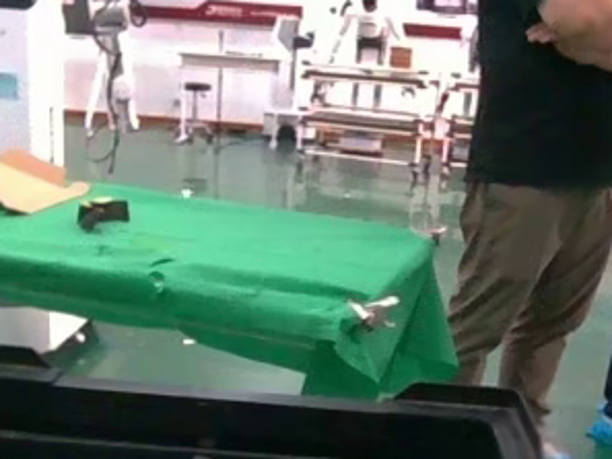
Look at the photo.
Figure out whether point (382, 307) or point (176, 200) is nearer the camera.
point (382, 307)
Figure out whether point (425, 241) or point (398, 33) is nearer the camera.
point (425, 241)
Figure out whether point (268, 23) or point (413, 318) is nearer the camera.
point (413, 318)
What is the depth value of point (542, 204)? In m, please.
1.56
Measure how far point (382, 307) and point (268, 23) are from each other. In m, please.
5.85
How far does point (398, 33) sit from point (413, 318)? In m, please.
5.46
